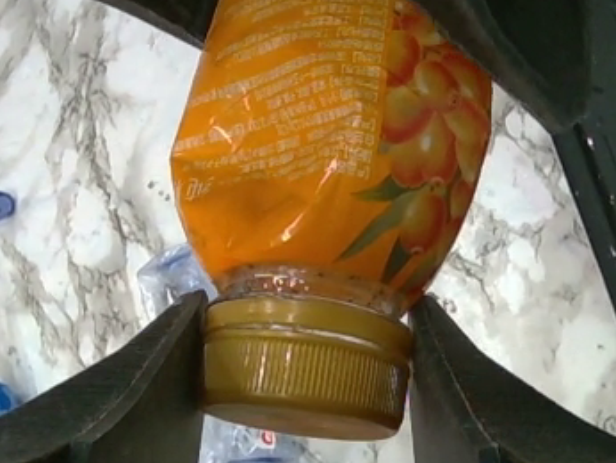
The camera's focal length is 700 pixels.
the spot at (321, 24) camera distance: 13 centimetres
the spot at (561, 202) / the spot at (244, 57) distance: 29 centimetres
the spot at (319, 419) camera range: 12 centimetres
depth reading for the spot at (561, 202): 38 centimetres
